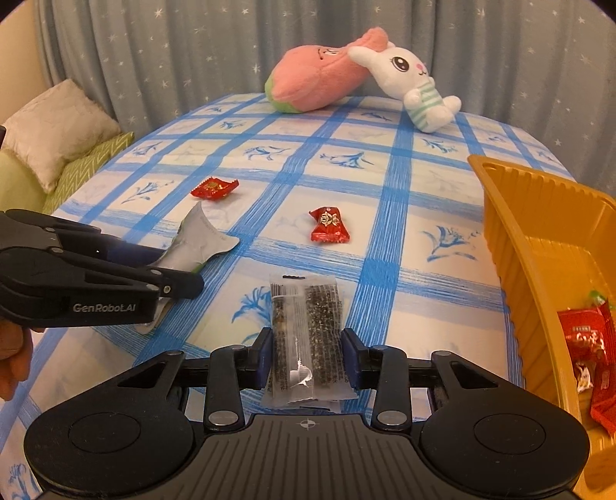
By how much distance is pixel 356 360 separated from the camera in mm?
98

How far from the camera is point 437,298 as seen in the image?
187 millimetres

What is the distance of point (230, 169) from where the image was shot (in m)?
0.329

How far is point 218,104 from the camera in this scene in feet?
1.936

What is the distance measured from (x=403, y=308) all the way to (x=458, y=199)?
16.0 cm

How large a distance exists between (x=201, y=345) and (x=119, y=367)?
6.4 cm

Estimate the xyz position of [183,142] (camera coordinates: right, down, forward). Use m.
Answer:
(-0.204, -0.205, 0.416)

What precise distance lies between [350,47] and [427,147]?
7.95 inches

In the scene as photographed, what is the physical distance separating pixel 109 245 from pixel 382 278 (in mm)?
197

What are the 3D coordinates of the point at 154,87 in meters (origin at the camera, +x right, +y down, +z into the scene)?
(-0.516, -0.607, 0.742)

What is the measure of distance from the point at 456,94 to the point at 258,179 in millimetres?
544

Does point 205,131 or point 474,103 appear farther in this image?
point 474,103

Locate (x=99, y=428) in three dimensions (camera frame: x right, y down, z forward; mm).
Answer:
(-45, 36, 44)

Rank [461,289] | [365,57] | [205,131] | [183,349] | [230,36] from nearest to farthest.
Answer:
[183,349]
[461,289]
[365,57]
[205,131]
[230,36]

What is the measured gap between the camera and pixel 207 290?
0.203 metres

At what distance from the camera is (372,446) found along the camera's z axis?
48 millimetres

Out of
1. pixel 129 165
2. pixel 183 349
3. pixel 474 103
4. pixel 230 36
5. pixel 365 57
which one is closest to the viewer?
pixel 183 349

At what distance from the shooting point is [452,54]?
45.9 centimetres

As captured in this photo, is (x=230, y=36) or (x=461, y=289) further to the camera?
(x=230, y=36)

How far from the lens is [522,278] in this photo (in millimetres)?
137

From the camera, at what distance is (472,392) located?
61 millimetres

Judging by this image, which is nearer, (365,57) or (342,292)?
(342,292)
